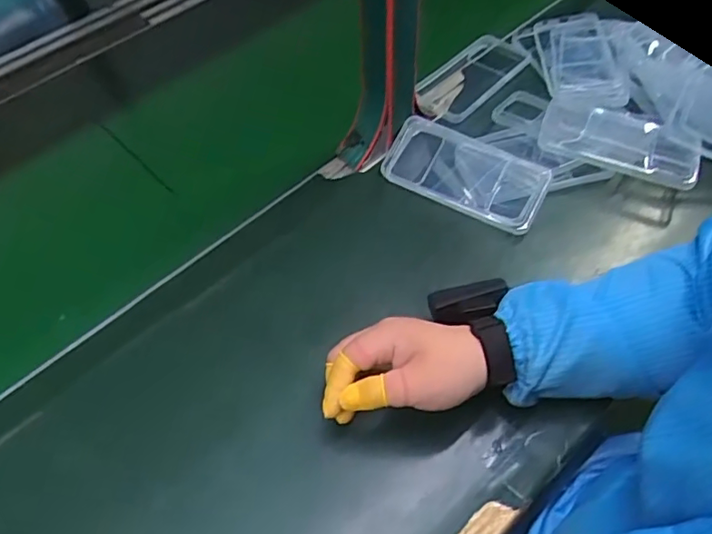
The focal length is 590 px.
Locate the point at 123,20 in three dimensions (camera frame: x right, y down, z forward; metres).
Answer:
(-0.388, -0.411, 0.985)

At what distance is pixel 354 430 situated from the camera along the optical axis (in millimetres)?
536

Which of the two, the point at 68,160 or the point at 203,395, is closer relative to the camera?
the point at 203,395

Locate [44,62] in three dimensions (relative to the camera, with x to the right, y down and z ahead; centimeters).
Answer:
(-49.7, -32.6, 94.2)

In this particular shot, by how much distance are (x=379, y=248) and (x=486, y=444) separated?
245mm

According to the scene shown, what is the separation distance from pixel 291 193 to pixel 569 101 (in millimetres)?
346

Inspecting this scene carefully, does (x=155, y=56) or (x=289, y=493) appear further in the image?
(x=155, y=56)

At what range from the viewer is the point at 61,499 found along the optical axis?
0.49 meters

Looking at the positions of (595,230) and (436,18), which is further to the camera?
(436,18)

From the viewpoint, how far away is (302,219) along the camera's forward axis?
0.67m

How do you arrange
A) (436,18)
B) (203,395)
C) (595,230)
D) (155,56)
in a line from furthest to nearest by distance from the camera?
(155,56) > (436,18) > (595,230) > (203,395)

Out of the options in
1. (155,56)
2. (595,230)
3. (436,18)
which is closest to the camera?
(595,230)

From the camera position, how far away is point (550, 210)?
0.66 m

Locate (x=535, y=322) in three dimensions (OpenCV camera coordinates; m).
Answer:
(0.147, 0.046, 0.485)

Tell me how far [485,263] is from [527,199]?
3.53 inches

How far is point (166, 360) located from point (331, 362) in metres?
0.17

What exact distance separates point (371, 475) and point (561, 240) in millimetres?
332

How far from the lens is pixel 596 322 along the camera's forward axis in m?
0.48

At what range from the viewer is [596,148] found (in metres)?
0.69

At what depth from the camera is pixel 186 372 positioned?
561mm

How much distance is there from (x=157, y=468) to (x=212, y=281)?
0.635 ft

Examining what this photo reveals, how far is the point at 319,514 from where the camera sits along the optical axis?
49.5 centimetres

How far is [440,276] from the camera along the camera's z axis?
2.108 feet
